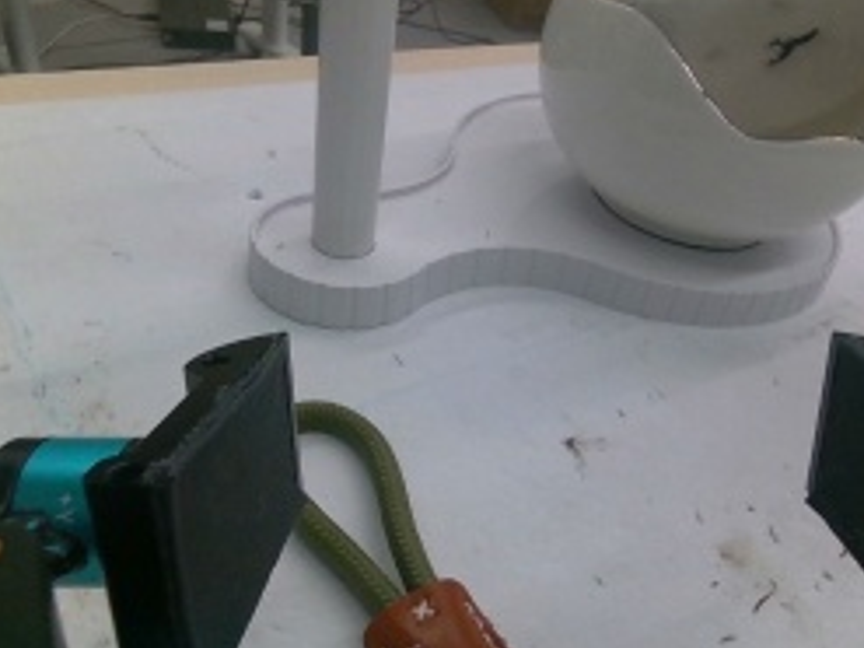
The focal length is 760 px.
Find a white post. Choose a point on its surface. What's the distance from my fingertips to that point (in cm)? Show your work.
Where the fingertips would meet: pixel (555, 425), depth ≈ 11.4 cm
White post: pixel (344, 145), depth ≈ 22.1 cm
Forward = object depth − fingertip depth = 22.1 − 11.4 = 10.7 cm
Right of the fingertips ≈ -5.2 cm
Down from the fingertips ≈ -7.4 cm
Straight-line distance = √(forward² + right² + down²) = √(10.7² + (-5.2)² + (-7.4)²) = 14.0 cm
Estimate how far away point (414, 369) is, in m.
0.23
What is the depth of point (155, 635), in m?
0.07
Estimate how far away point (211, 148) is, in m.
0.31
